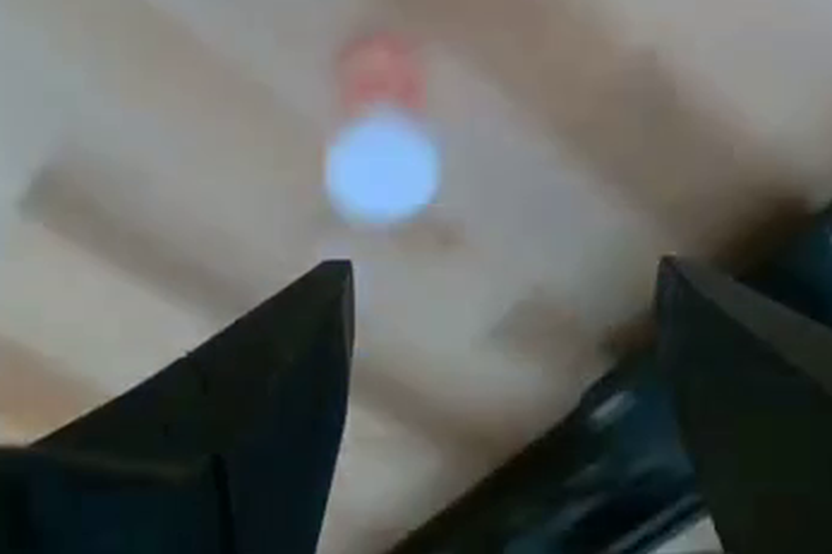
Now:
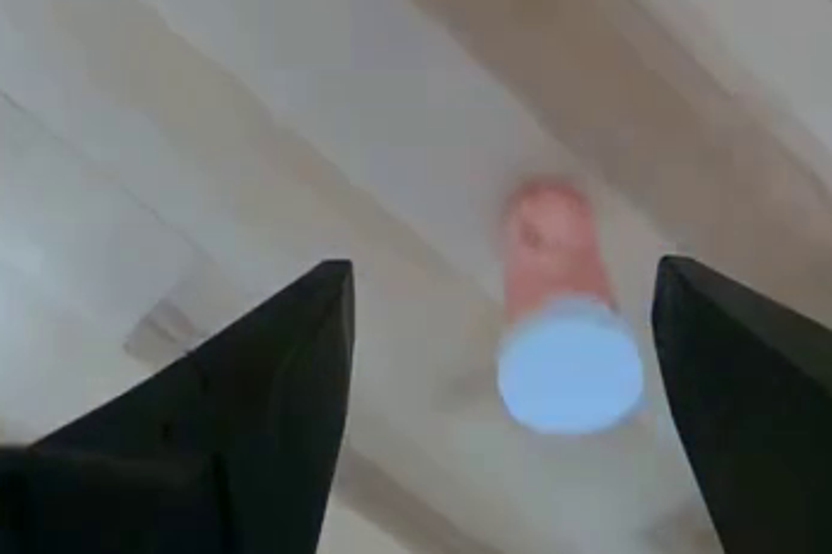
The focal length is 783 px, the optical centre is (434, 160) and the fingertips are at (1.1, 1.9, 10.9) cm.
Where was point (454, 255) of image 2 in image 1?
[300, 104]
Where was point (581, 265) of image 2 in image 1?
[404, 101]
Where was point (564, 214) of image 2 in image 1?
[390, 61]
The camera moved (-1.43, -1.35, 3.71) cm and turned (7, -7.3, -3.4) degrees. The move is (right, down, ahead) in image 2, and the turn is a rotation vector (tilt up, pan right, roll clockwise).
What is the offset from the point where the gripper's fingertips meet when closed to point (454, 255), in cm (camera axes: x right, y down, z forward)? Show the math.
In image 1: (300, 104)
Lens distortion: small
Corrected for the turn = (300, 104) rotated by (-7, 7.3, 3.4) degrees = (402, 195)
Disparity in y = 195 - 255 = -60 px
Pixels from centre = 195 - 160 = 35 px
Depth = (focal length * move down - pixels from centre * move ahead) / disparity = (783 * (-1.35) - 35 * 3.71) / (-60) = (-1057.05 - 129.85) / (-60) = -1186.9 / (-60) = 19.8 cm
Right of the camera = (x - centre x) * depth / focal length = (454 - 434) * 19.8 / 783 = 0.5 cm
Down from the camera = (y - centre y) * depth / focal length = (255 - 160) * 19.8 / 783 = 2.4 cm
From the fingertips = (right, down, depth) - fingertips = (0.5, 2.4, 19.8) - (1.1, 1.9, 10.9) = (-0.6, 0.5, 8.9) cm
Between the fingers? no
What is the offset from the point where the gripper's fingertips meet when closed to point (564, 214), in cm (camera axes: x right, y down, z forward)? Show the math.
In image 1: (390, 61)
Lens distortion: small
Corrected for the turn = (390, 61) rotated by (-7, 7.3, 3.4) degrees = (493, 158)
Disparity in x = 493 - 564 = -71 px
Pixels from centre = 493 - 434 = 59 px
Depth = (focal length * move right - pixels from centre * move ahead) / disparity = (783 * (-1.43) - 59 * 3.71) / (-71) = (-1119.69 - 218.89) / (-71) = -1338.58 / (-71) = 18.9 cm
Right of the camera = (x - centre x) * depth / focal length = (564 - 434) * 18.9 / 783 = 3.1 cm
Down from the camera = (y - centre y) * depth / focal length = (214 - 160) * 18.9 / 783 = 1.3 cm
From the fingertips = (right, down, depth) - fingertips = (3.1, 1.3, 18.9) - (1.1, 1.9, 10.9) = (2.0, -0.6, 8.0) cm
Between the fingers? no
